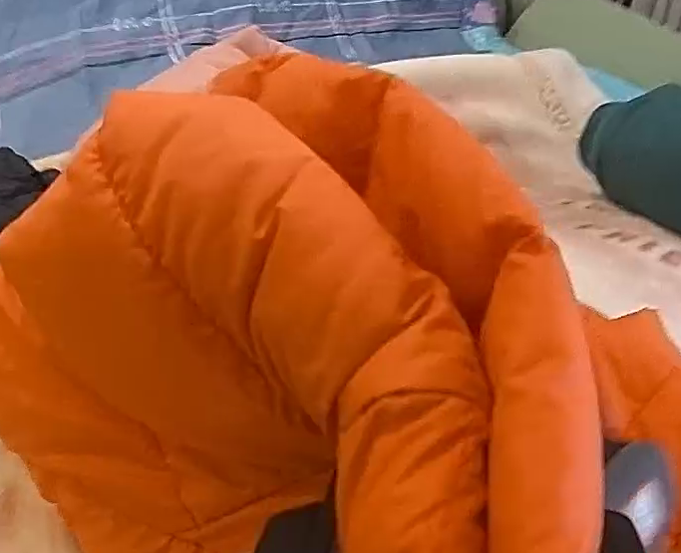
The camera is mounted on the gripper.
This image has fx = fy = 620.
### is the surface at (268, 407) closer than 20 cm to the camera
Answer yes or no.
Yes

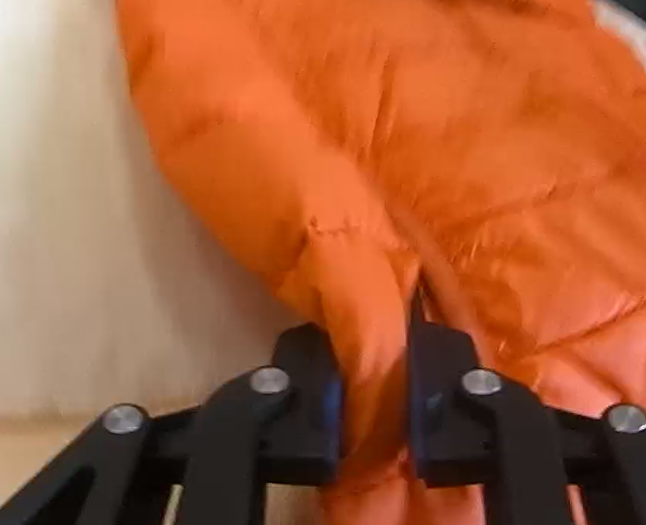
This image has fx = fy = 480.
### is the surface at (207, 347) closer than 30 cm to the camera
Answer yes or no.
Yes

